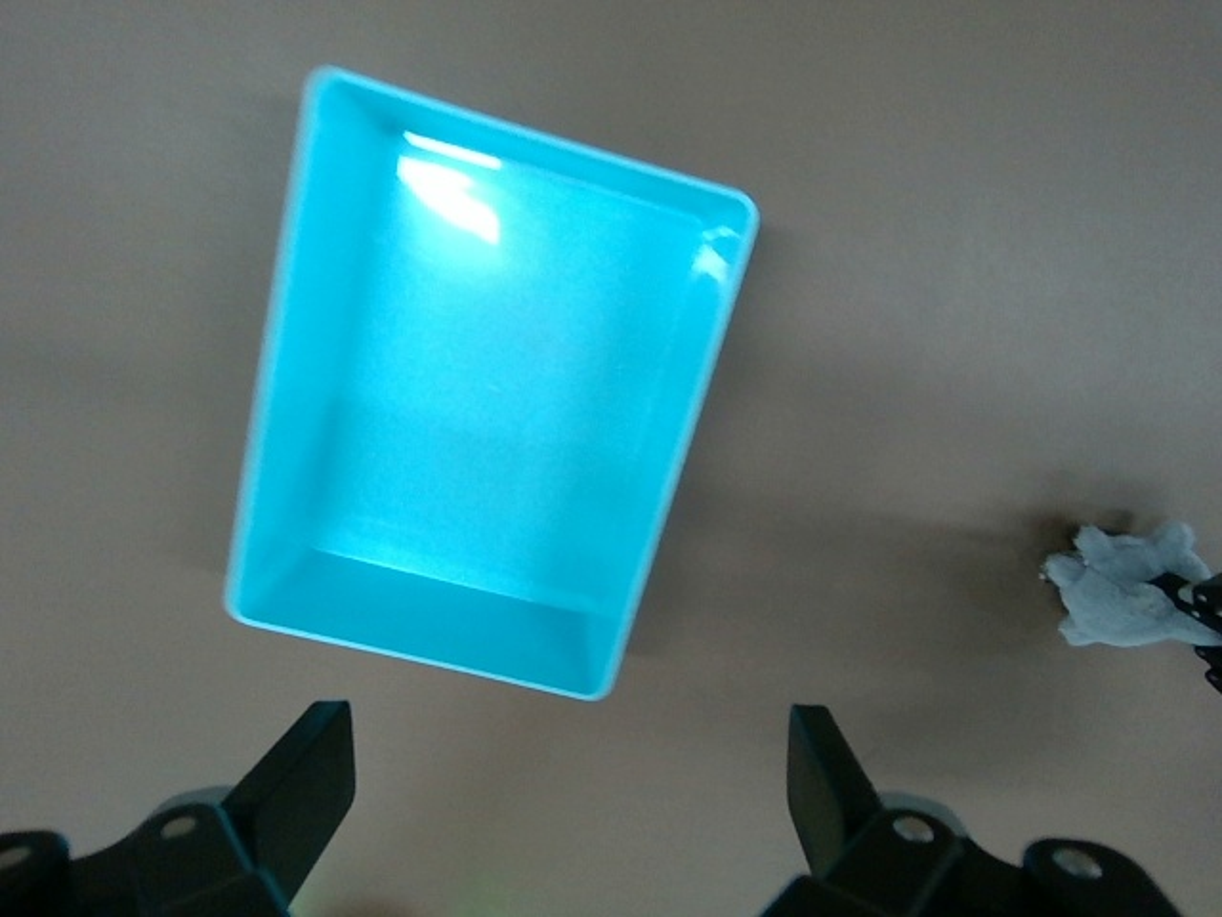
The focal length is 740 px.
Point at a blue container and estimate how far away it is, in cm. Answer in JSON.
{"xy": [669, 459], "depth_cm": 44.8}
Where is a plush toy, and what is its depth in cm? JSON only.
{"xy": [1127, 583], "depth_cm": 53.5}
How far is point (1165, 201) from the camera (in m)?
0.509
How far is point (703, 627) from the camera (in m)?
0.581
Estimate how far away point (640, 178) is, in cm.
41.3
